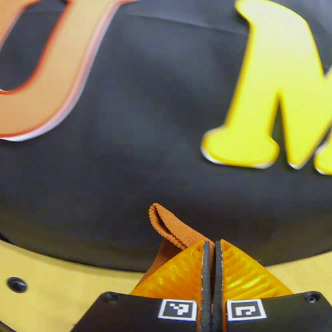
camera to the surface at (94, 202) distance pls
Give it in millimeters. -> 343 millimeters
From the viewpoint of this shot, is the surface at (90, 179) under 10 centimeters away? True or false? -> false
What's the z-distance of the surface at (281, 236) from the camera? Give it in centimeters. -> 40.9 centimeters
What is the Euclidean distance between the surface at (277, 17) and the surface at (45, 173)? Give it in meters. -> 0.491 meters
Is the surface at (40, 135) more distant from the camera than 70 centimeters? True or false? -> false
